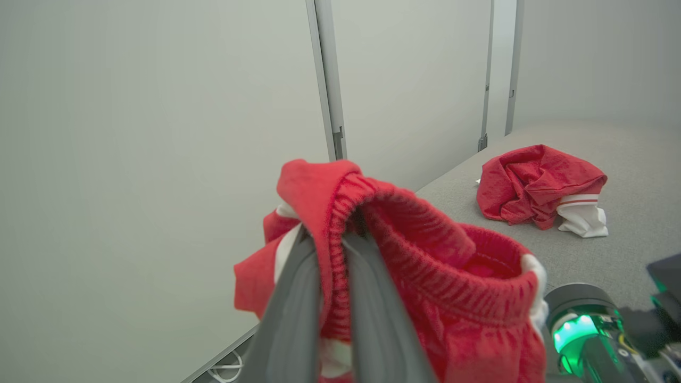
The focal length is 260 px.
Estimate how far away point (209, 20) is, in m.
0.466
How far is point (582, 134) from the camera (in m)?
0.784
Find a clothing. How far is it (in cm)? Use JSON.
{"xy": [540, 184], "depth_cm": 40.1}
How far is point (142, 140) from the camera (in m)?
0.434
